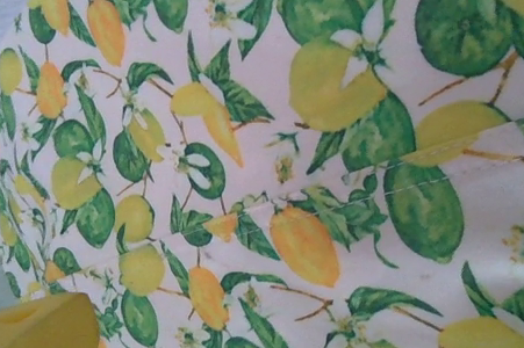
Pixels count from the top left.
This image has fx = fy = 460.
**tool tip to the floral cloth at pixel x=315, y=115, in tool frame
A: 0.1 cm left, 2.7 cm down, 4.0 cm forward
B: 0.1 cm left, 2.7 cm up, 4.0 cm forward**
B: 0.1 cm left, 2.7 cm up, 4.0 cm forward

